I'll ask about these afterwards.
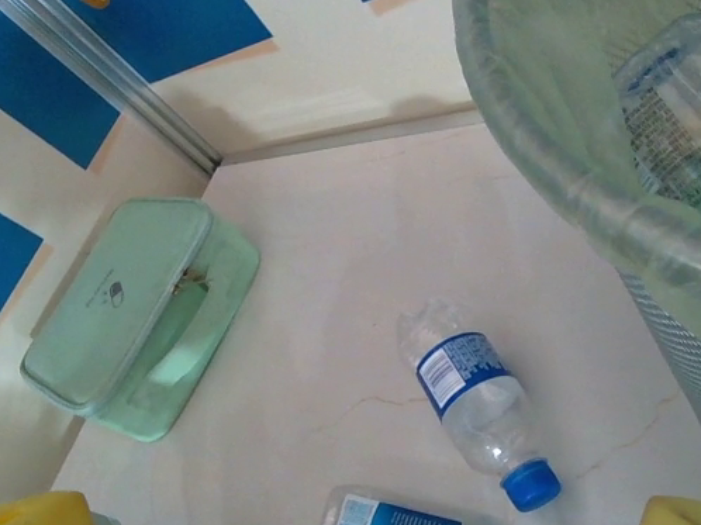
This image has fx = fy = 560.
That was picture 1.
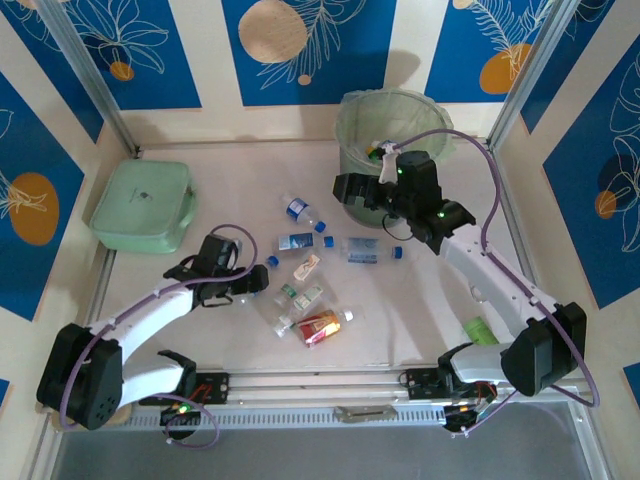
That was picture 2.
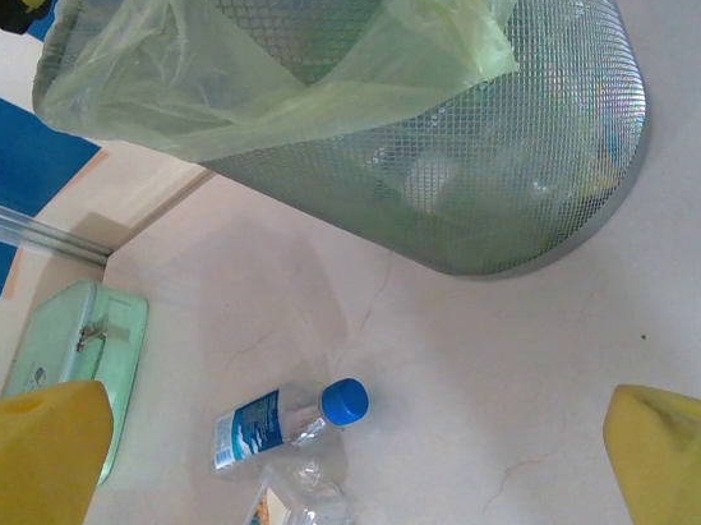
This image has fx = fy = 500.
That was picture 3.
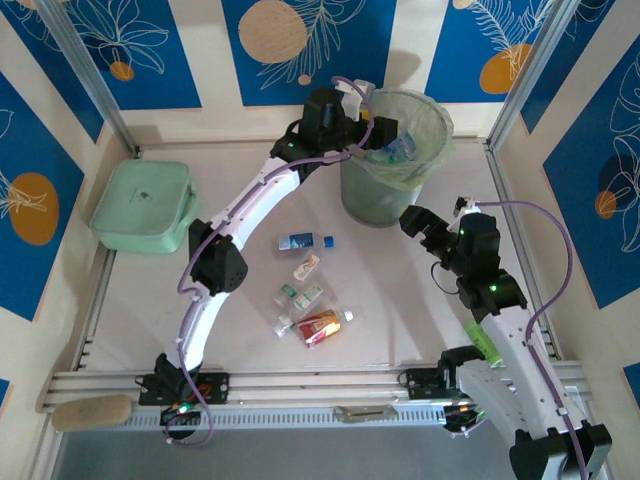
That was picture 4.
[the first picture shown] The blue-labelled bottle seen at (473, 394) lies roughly 25.8 centimeters from the fingertips.
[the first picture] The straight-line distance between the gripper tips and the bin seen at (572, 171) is 7.0 centimeters.
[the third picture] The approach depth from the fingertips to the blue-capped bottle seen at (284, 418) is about 19.5 centimeters.
